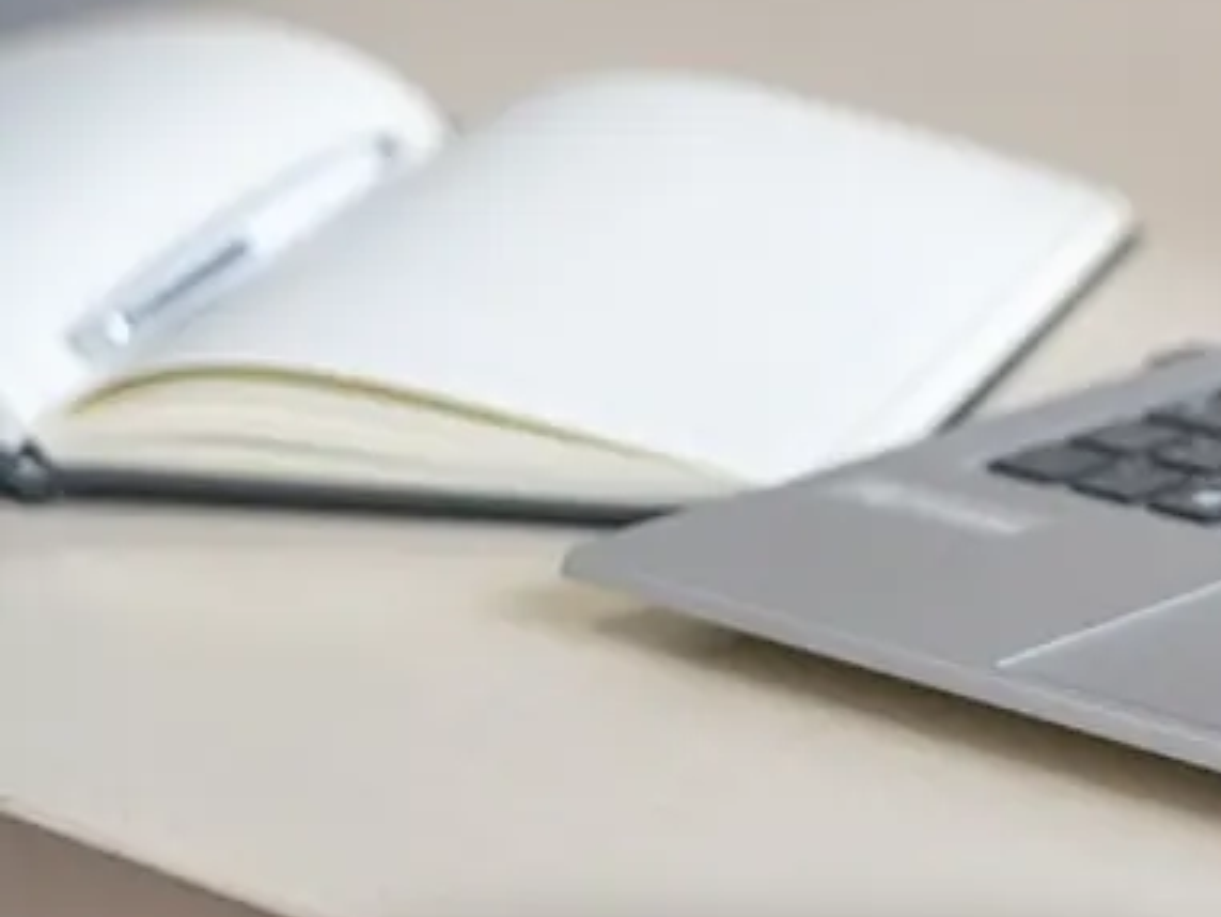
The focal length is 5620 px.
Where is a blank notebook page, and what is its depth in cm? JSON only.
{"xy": [677, 277], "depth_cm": 98.2}
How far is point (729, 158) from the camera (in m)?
1.033
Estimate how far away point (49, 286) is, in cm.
97.7
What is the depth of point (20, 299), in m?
0.972
